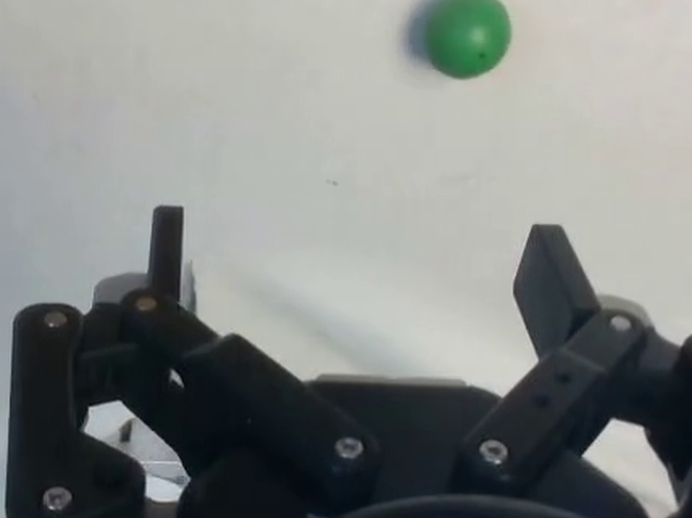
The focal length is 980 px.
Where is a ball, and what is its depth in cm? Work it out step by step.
Location: (466, 33)
Endpoints: (425, 33), (510, 33)
Apparent span = 510 - 425 = 85 px
True span ≈ 4.2 cm
Depth = focal length · true span / apparent span = 980 · 4.2 / 85 = 48.4 cm
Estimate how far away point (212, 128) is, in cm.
55.6
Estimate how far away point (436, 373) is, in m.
0.692
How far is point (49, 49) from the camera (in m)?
0.518
